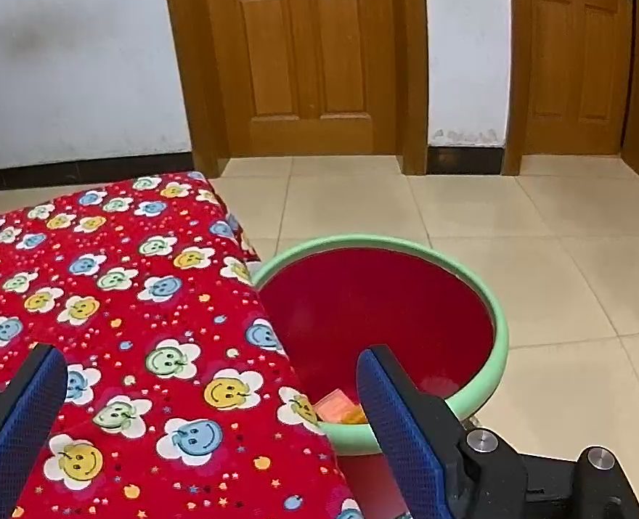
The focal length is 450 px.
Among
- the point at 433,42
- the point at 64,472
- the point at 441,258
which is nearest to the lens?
the point at 64,472

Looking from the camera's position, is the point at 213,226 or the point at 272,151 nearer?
the point at 213,226

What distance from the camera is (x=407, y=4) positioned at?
1444mm

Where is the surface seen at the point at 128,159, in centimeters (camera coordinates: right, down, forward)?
(-82.9, -44.2, 181.1)

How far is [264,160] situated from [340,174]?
0.380m

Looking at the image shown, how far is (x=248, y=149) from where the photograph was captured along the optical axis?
200.0 cm

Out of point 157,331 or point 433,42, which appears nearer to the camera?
point 157,331

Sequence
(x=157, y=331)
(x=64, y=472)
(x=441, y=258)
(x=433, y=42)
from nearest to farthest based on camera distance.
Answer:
(x=64, y=472), (x=157, y=331), (x=441, y=258), (x=433, y=42)

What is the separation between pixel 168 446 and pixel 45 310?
0.191 meters

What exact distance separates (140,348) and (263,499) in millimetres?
152

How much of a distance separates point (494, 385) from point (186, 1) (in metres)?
1.725

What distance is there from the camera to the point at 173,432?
0.247m

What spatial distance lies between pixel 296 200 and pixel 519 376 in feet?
3.396

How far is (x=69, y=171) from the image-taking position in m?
1.832

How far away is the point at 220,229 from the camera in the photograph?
44.2 cm

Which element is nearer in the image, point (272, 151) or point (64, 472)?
point (64, 472)

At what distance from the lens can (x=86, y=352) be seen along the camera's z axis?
11.72 inches

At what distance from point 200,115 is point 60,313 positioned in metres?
1.564

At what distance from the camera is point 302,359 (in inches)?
20.29

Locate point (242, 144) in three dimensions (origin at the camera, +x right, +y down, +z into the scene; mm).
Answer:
(-346, -526, 1991)

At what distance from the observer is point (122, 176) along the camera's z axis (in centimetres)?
185.4

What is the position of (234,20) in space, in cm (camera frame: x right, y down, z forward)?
(-31.9, -100.2, 167.1)

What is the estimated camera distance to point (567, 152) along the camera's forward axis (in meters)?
2.003
